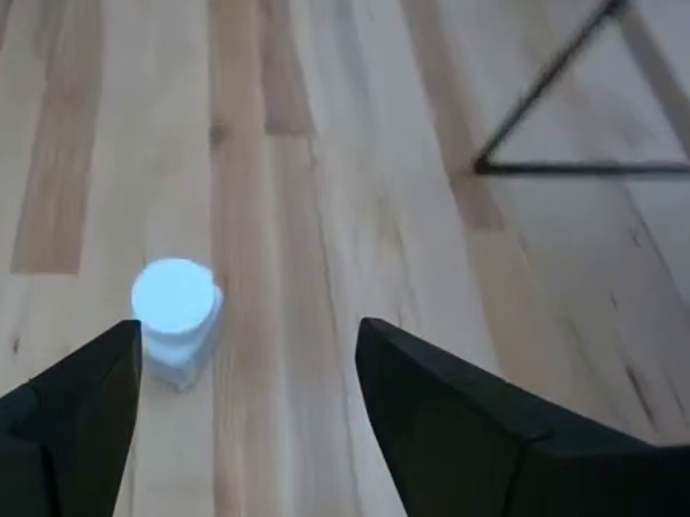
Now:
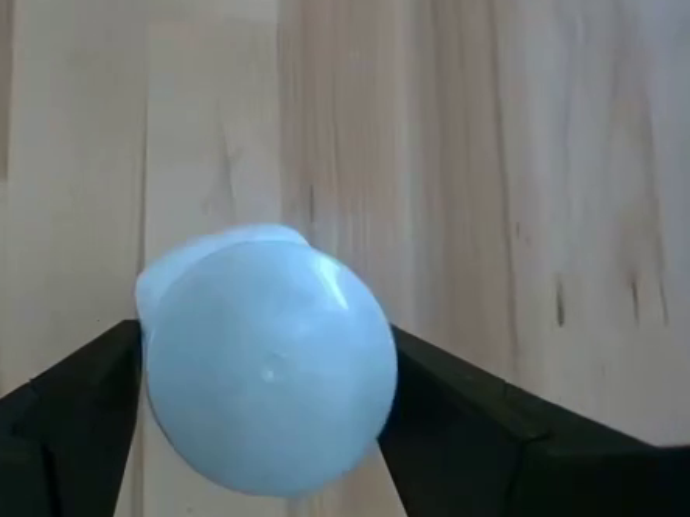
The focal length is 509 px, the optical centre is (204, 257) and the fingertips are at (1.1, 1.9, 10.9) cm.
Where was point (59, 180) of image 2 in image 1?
[103, 274]
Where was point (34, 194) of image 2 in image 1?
[90, 280]
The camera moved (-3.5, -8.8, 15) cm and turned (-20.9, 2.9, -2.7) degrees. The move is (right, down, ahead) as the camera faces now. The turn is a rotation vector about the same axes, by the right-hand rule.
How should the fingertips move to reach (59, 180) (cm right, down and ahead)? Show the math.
In image 1: (103, 274)
Lens distortion: small
With the camera's turn undone = (103, 274) rotated by (20.9, -2.9, 2.7) degrees = (73, 75)
Parallax in y = 75 - 180 = -105 px
Pixels from centre = 75 - 257 = -182 px
Depth = (focal length * move down - pixels from centre * move ahead) / parallax = (509 * (-8.8) - (-182) * 15) / (-105) = (-4479.2 - (-2730)) / (-105) = -1749.2 / (-105) = 16.7 cm
Right of the camera = (x - centre x) * depth / focal length = (59 - 204) * 16.7 / 509 = -4.8 cm
Down from the camera = (y - centre y) * depth / focal length = (180 - 257) * 16.7 / 509 = -2.5 cm
Offset = (right, down, depth) - fingertips = (-4.8, -2.5, 16.7) - (1.1, 1.9, 10.9) = (-5.9, -4.4, 5.8) cm
Would the fingertips close on that exact spot? no
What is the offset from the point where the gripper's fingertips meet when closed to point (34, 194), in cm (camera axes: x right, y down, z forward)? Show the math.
In image 1: (90, 280)
Lens distortion: small
With the camera's turn undone = (90, 280) rotated by (20.9, -2.9, 2.7) degrees = (59, 81)
Parallax in y = 81 - 194 = -113 px
Pixels from centre = 81 - 257 = -176 px
Depth = (focal length * move down - pixels from centre * move ahead) / parallax = (509 * (-8.8) - (-176) * 15) / (-113) = (-4479.2 - (-2640)) / (-113) = -1839.2 / (-113) = 16.3 cm
Right of the camera = (x - centre x) * depth / focal length = (34 - 204) * 16.3 / 509 = -5.4 cm
Down from the camera = (y - centre y) * depth / focal length = (194 - 257) * 16.3 / 509 = -2.0 cm
Offset = (right, down, depth) - fingertips = (-5.4, -2.0, 16.3) - (1.1, 1.9, 10.9) = (-6.5, -3.9, 5.4) cm
Would the fingertips close on that exact spot? no
